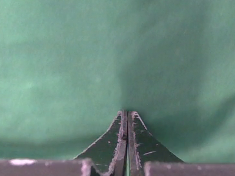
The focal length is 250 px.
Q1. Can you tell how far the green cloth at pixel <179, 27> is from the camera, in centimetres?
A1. The depth of the green cloth at pixel <179, 27> is 12.9 cm.

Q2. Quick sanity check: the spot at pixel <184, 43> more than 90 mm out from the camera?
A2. Yep

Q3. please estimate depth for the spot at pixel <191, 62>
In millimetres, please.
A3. The spot at pixel <191, 62> has a depth from the camera of 133 mm.

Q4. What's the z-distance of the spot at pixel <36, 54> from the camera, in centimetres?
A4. The spot at pixel <36, 54> lies at roughly 16.1 cm from the camera.

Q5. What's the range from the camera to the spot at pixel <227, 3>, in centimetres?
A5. The spot at pixel <227, 3> has a depth from the camera of 11.8 cm.

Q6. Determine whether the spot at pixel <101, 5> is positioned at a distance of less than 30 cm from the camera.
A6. Yep

